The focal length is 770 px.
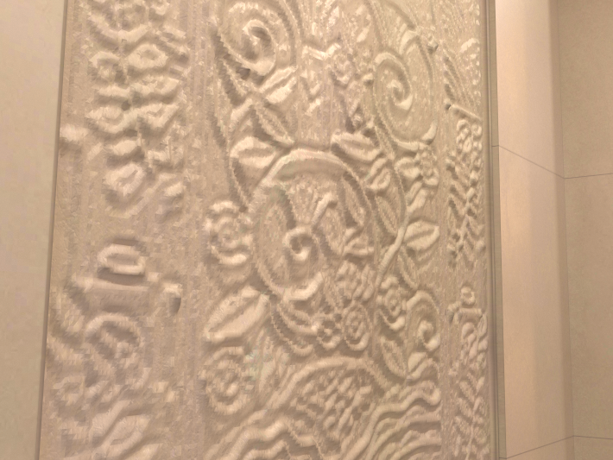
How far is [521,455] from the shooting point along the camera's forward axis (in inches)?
62.4

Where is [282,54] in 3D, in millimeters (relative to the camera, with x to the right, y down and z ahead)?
(-33, -246, 1072)

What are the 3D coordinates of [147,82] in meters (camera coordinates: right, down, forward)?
(-0.18, -0.17, 0.86)

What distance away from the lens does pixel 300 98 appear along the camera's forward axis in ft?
3.59

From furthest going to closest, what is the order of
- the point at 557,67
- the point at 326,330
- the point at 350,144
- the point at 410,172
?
the point at 557,67, the point at 410,172, the point at 350,144, the point at 326,330

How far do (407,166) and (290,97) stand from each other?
34cm

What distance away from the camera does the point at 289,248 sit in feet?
3.44

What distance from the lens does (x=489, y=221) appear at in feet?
5.20

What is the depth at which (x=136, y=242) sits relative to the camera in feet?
2.75

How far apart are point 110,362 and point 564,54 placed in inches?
62.4

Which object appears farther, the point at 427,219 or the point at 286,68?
the point at 427,219

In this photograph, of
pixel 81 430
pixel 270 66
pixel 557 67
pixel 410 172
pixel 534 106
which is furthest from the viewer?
pixel 557 67

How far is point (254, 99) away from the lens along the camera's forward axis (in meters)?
1.01

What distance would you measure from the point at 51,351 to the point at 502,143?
115 cm

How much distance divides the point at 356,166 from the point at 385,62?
0.21 m

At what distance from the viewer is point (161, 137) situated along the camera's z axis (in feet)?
2.87

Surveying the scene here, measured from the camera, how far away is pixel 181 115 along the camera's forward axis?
0.90 m

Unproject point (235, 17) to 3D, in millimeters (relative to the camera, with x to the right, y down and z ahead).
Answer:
(-92, -276, 993)

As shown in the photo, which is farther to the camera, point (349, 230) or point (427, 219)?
point (427, 219)

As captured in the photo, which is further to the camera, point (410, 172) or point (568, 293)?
point (568, 293)

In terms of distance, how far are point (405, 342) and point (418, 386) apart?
0.09m

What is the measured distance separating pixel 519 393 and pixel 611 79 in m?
0.84

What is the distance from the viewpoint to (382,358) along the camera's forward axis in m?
1.23
